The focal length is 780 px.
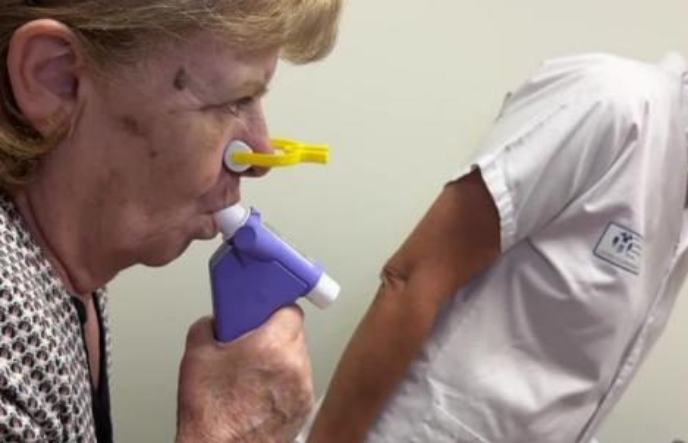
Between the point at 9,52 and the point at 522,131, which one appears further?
the point at 522,131

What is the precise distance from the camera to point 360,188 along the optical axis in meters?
1.63

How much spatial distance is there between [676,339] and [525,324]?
31.8 inches

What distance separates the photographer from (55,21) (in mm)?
594

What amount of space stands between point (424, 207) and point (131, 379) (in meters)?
0.74

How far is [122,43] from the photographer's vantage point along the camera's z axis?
0.61 meters

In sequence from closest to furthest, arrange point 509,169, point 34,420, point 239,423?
point 34,420 < point 239,423 < point 509,169

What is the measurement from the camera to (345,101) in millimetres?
1562

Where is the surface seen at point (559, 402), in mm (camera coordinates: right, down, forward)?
(333, 279, 1171)

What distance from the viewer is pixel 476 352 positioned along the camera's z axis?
1.16 meters

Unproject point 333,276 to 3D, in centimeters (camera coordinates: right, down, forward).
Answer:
(-2, 12, 170)

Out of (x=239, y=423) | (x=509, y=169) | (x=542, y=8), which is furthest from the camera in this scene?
(x=542, y=8)

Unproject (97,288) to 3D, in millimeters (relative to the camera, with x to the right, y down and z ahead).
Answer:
(-231, 63, 746)

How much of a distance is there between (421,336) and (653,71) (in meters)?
0.52

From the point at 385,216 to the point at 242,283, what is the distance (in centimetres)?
91

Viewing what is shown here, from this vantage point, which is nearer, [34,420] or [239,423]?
[34,420]

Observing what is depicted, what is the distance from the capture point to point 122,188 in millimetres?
654

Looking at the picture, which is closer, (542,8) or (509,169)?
(509,169)

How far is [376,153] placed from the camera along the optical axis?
160 centimetres

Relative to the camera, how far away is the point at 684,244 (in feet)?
4.14

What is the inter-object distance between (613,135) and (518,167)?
0.14 meters

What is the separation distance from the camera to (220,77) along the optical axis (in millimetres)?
643

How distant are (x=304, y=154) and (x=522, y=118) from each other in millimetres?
452
